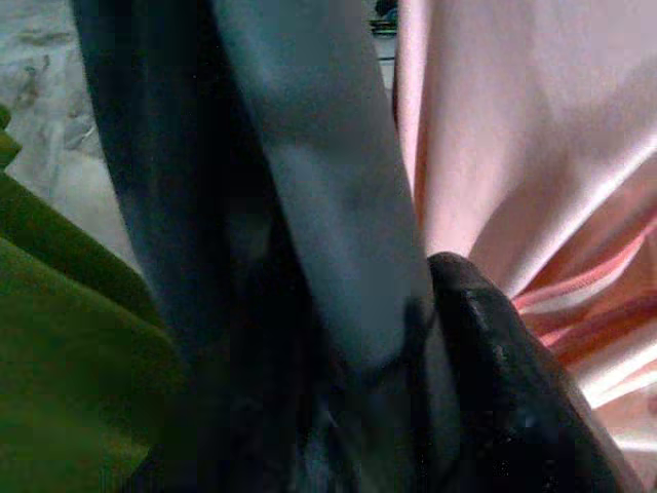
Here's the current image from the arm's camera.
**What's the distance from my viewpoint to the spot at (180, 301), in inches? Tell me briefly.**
The estimated depth of the spot at (180, 301) from the camera is 3in.

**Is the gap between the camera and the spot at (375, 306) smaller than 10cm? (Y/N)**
Y

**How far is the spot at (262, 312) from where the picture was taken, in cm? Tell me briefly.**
The distance from the camera to the spot at (262, 312) is 7cm.

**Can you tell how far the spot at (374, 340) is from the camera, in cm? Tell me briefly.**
The camera is separated from the spot at (374, 340) by 6cm.

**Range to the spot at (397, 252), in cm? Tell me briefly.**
Measured from the camera, the spot at (397, 252) is 6cm away.

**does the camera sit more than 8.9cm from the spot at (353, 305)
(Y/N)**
N

